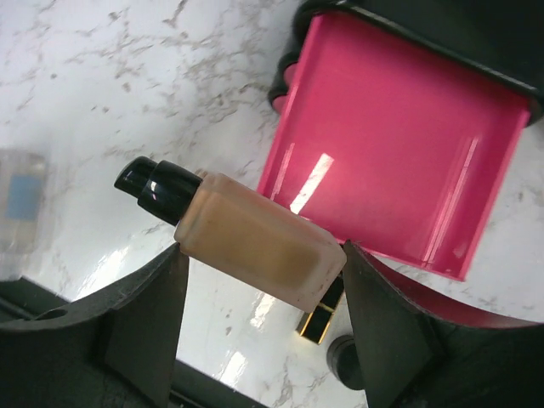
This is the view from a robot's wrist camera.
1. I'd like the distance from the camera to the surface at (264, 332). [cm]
34.8 centimeters
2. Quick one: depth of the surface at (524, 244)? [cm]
41.2 centimeters
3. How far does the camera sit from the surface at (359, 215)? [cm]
26.4 centimeters
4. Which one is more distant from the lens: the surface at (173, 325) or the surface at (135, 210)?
the surface at (135, 210)
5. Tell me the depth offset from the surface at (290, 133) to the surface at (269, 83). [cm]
13.4 centimeters
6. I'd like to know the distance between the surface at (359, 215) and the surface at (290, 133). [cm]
8.4 centimeters
